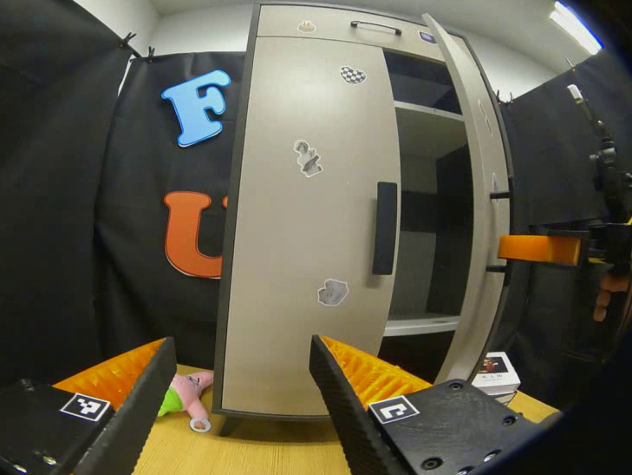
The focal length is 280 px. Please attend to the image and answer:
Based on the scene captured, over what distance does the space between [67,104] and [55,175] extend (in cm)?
23.6

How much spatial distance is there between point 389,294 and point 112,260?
782mm

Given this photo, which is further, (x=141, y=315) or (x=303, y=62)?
(x=141, y=315)

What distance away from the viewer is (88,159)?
1.835ft

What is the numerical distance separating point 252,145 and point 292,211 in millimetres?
122

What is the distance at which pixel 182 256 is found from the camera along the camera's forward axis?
28.91 inches

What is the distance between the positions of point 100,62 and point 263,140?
0.752 meters

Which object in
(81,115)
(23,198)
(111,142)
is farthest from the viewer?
(111,142)

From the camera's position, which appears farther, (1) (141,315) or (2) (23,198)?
(1) (141,315)

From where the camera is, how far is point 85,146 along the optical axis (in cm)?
53.6

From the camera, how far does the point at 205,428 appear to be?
0.418m

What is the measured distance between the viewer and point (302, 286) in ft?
1.252

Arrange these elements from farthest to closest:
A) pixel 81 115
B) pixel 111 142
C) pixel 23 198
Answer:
pixel 111 142 > pixel 81 115 > pixel 23 198

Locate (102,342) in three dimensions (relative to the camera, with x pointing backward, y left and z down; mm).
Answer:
(-645, 663, 414)

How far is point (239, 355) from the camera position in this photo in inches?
14.75

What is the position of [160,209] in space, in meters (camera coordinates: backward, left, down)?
(-0.726, 0.458, -0.091)

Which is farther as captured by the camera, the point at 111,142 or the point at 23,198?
the point at 111,142

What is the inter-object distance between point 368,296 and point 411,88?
53.4 cm

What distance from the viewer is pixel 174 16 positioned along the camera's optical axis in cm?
108.0

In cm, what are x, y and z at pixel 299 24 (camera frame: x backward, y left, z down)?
(-37.8, 0.1, -45.0)

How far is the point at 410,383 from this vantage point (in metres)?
0.094

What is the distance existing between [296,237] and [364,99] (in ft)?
0.886

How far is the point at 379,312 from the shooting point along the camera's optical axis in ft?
1.300
